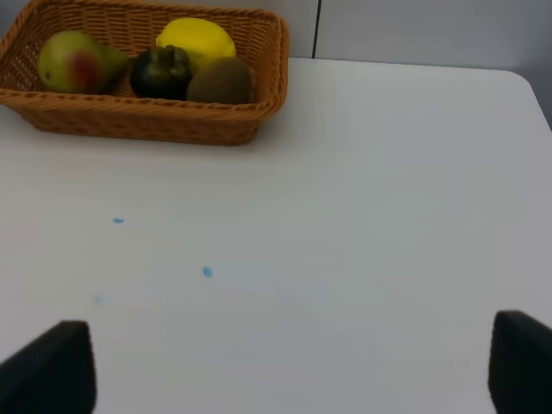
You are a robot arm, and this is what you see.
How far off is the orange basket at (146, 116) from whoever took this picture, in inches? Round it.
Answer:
20 in
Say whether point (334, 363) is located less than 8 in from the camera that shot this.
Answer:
no
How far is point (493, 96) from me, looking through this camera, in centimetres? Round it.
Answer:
69 cm
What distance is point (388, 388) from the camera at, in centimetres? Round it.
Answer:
40 cm
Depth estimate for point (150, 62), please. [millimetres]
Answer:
556 mm
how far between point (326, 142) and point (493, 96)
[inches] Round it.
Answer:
10 in
